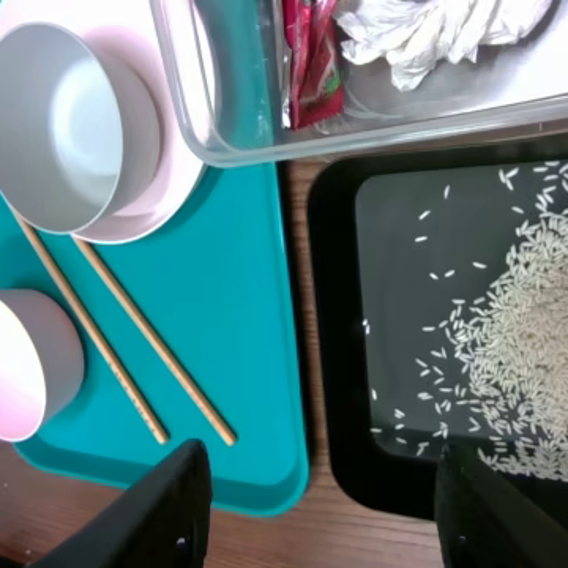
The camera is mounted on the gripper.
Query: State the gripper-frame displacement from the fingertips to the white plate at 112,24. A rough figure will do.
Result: 13 cm to the left, then 9 cm up, then 29 cm forward.
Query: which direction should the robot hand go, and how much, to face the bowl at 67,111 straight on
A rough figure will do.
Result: 18 cm to the left, then 3 cm up.
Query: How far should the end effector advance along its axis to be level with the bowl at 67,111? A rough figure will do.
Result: 29 cm.
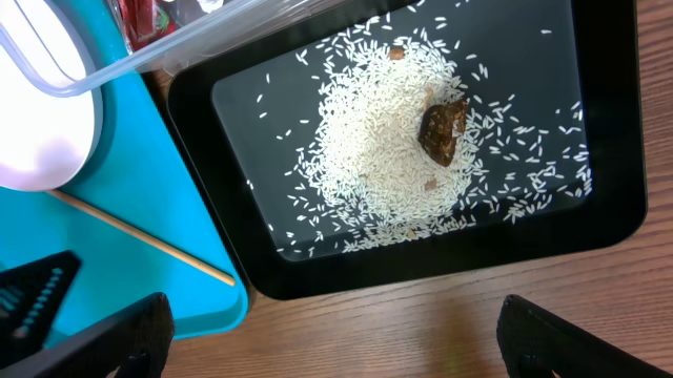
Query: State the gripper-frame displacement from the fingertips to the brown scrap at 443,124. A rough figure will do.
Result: 7 cm to the right, then 2 cm up, then 14 cm forward.
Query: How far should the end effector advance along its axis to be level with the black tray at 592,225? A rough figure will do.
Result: 13 cm.
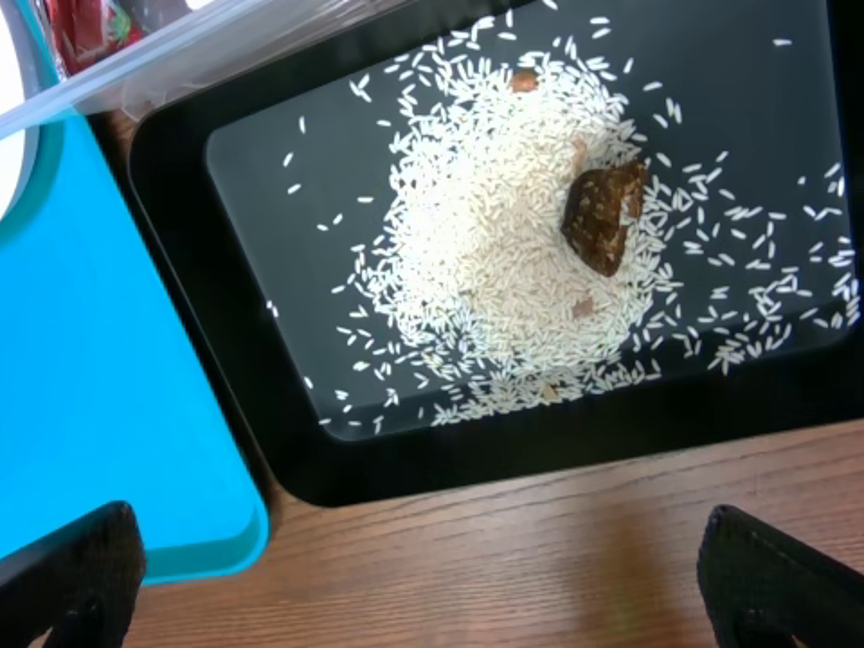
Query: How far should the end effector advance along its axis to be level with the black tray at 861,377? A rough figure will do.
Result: 13 cm.
